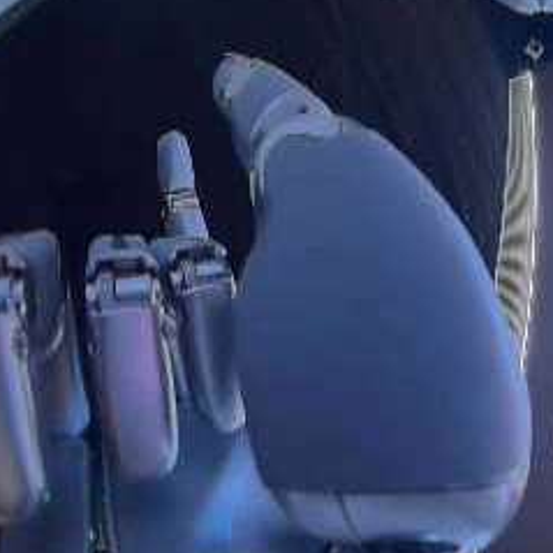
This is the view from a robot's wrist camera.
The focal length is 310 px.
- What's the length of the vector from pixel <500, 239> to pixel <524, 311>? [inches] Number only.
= 15.0
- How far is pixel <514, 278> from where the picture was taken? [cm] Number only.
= 131.0
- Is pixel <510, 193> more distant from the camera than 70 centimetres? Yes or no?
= yes
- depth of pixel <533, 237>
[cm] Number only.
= 134.0
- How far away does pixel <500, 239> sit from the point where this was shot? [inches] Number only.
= 57.2
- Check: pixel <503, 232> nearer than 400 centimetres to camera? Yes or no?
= yes
